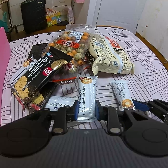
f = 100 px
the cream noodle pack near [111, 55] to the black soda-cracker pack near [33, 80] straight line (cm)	19.0
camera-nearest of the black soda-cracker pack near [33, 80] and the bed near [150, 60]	black soda-cracker pack
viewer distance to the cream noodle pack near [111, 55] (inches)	9.2
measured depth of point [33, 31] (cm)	118.7
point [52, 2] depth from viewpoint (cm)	108.8
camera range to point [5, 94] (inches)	7.4
